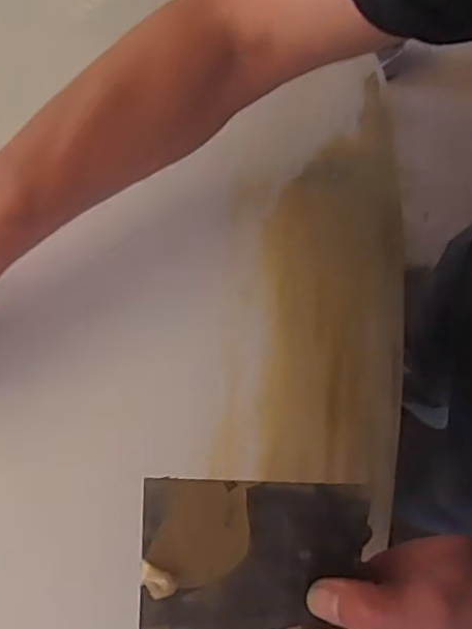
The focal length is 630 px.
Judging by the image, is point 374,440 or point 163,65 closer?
point 163,65

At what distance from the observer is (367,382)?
1.726ft

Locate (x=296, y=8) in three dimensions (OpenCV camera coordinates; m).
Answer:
(0.036, -0.182, 0.374)

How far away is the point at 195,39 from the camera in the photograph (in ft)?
1.283

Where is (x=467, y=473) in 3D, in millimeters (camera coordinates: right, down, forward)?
(279, 192, 746)

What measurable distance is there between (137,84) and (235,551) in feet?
0.915

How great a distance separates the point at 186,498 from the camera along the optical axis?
311mm

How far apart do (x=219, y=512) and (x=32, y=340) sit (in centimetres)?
22.5

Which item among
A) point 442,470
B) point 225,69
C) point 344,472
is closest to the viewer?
point 225,69

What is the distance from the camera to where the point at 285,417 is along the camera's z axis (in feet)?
1.588

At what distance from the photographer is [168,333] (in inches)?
19.96

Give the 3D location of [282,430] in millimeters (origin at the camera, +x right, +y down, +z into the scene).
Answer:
(35, 89, 478)

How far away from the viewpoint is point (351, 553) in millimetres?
358

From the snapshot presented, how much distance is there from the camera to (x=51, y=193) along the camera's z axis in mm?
404

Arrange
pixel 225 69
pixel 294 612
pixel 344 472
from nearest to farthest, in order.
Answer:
1. pixel 294 612
2. pixel 225 69
3. pixel 344 472

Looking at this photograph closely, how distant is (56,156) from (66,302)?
12.7cm

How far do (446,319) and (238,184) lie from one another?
0.342m

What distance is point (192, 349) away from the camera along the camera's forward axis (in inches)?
20.08

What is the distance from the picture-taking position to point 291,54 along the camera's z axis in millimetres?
396

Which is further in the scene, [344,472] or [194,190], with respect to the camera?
[194,190]

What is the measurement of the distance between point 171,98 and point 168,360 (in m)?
0.202

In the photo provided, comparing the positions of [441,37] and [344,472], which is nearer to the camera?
[441,37]

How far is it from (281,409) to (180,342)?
3.79 inches
